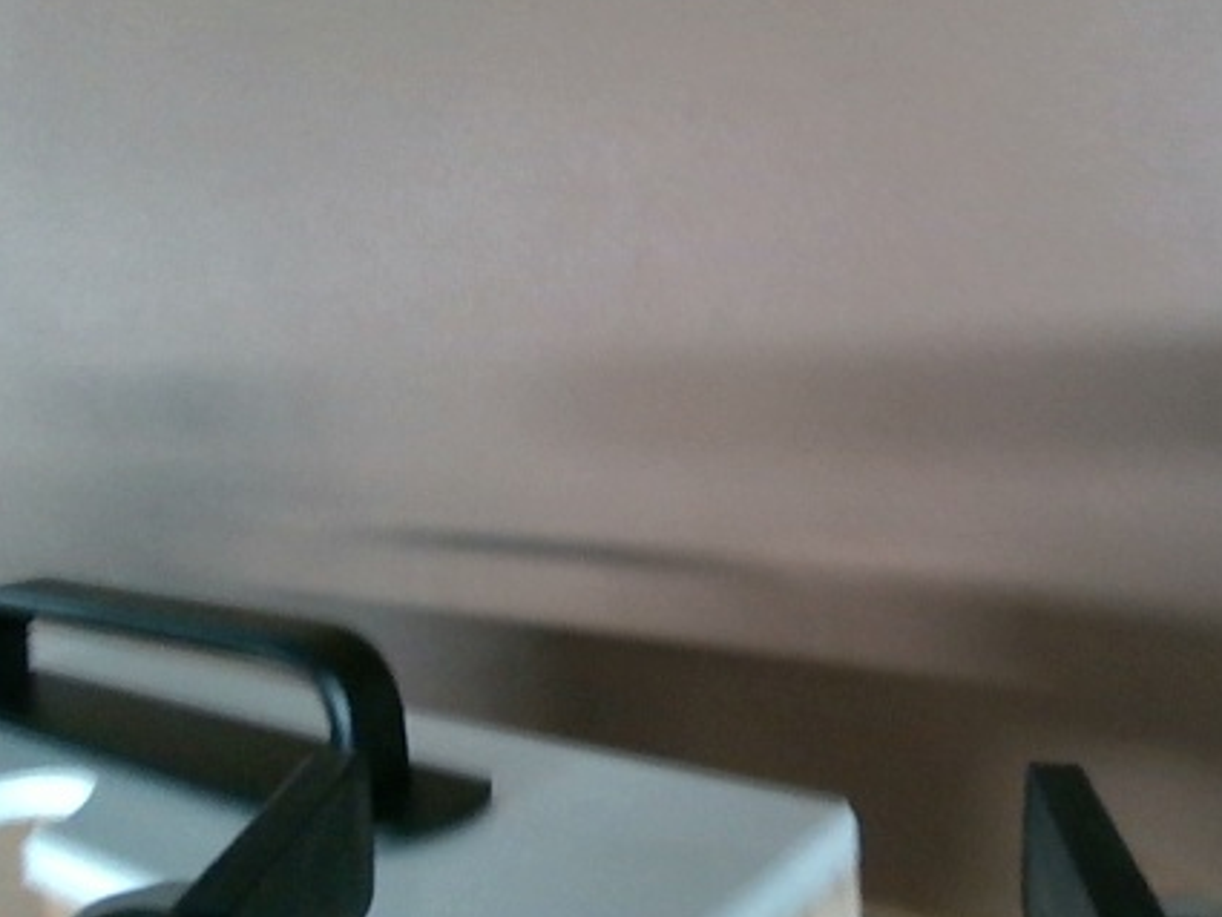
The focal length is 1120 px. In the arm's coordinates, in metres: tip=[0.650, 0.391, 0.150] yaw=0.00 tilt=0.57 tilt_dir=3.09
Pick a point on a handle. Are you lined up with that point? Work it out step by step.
Handle: pixel (349, 671)
Spot straight below the gripper: (1049, 561)
Error right in the image: about -0.119 m
Error up in the image: about -0.012 m
Image right, in the arm's axes = (cos(yaw), sin(yaw)) = (cos(0.00), sin(0.00)) = (1.000, 0.000)
Image up, in the arm's axes = (-sin(yaw), cos(yaw)) = (0.000, 1.000)
Move = error right * image right + error up * image up = -0.119 * (1.000, 0.000) + (-0.012) * (0.000, 1.000) = (-0.119, -0.012) m
New position = tip + move = (0.650, 0.391) + (-0.119, -0.012) = (0.531, 0.379) m
Length of the move = sqrt((-0.119)^2 + (-0.012)^2) = 0.120 m
Lined up (within 0.02 m)? 0.120 >= 0.02, so no
